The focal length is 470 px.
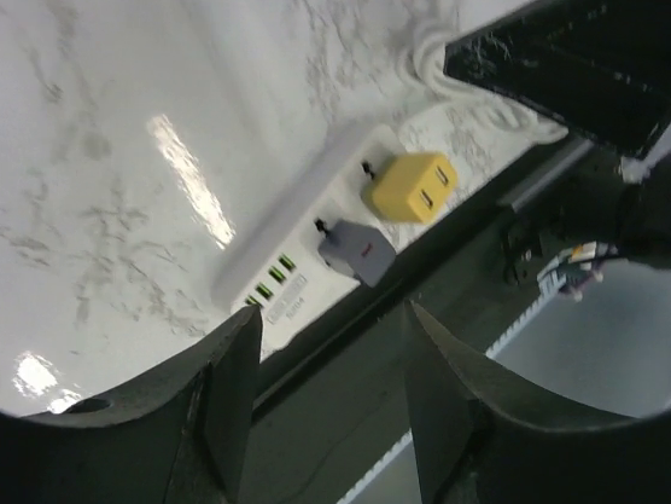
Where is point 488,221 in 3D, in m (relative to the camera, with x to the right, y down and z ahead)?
(0.139, -0.027, 0.431)

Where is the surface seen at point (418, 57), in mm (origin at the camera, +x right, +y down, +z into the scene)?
(57, -133, 324)

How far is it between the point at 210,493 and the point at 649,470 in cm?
7.6

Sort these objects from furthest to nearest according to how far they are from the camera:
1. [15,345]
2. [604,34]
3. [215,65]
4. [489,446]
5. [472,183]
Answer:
1. [472,183]
2. [215,65]
3. [15,345]
4. [604,34]
5. [489,446]

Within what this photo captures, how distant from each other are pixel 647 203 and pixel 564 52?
289mm

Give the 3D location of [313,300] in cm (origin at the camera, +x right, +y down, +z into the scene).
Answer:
(-1.4, 3.1, 30.0)

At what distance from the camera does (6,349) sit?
23.8 centimetres

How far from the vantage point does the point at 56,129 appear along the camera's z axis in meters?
0.23

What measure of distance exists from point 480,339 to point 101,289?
0.33 meters

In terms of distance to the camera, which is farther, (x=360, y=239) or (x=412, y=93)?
(x=412, y=93)

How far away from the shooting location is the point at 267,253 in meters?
0.28

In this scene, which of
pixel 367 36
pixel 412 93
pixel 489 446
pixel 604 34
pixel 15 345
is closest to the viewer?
pixel 489 446

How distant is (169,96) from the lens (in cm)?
25.9

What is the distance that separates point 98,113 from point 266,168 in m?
0.10

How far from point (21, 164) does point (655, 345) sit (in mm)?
794

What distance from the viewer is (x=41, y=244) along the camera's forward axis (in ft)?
0.78

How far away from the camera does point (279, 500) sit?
13.72 inches

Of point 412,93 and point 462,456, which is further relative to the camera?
point 412,93

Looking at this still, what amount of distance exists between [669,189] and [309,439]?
1.134 ft

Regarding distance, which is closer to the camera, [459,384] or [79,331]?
[459,384]

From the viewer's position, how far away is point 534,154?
1.503ft

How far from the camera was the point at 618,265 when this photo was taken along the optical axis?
57.8 centimetres

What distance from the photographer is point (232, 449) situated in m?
0.11
